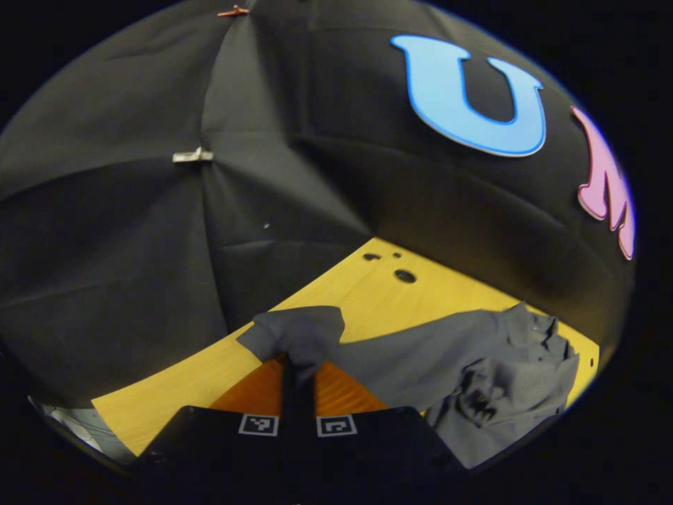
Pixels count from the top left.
**Question:** Determine whether the table located at (181, 379) is positioned farther from the camera than the black cloth wall located at (118, 231).
**Answer:** no

**Question:** Tell me the distance between the camera and point (423, 250). Report lengths in centimetres.
**Answer:** roughly 57.1 centimeters

**Question:** Calculate the distance from the black cloth wall located at (118, 231) to the table located at (181, 379). Report lengths in centimetres.
**Answer:** roughly 39.2 centimeters

**Question:** Find the depth of point (111, 221). Report lengths in centimetres.
**Answer:** roughly 29.1 centimeters

